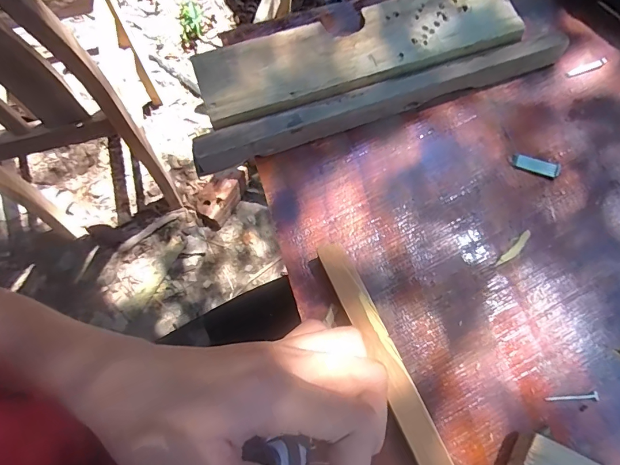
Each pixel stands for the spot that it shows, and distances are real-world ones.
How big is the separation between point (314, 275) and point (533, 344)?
143 millimetres

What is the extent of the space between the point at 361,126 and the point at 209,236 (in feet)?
3.19

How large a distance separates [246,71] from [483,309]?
228mm

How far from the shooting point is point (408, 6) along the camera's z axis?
30.7cm

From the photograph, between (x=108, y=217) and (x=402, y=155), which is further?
(x=108, y=217)

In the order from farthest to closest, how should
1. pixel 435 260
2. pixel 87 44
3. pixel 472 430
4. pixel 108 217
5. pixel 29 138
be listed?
pixel 108 217, pixel 87 44, pixel 29 138, pixel 435 260, pixel 472 430

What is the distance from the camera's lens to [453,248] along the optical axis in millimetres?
270

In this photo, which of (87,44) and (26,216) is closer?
(87,44)

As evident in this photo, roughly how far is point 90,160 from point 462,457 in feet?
4.48

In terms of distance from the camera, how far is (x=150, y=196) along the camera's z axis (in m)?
1.25

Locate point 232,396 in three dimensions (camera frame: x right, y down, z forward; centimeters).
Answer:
(-3.3, 7.0, 17.1)

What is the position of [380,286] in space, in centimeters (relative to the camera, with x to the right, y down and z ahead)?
(4.5, 3.5, 26.0)

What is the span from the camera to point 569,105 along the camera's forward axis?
0.31 m

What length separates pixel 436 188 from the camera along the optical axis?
283mm

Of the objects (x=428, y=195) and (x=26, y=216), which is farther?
(x=26, y=216)

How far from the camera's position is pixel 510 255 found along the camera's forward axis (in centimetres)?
26.6

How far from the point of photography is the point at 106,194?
1.25 metres

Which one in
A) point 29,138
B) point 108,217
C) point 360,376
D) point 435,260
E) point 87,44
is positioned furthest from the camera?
point 108,217

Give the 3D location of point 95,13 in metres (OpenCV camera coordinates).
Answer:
(-0.532, -0.542, 0.998)

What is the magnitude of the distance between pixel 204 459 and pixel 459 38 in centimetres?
30.9

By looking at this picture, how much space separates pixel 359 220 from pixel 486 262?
0.09 m

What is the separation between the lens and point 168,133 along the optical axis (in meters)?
1.31

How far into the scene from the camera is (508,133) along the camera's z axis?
30.0cm
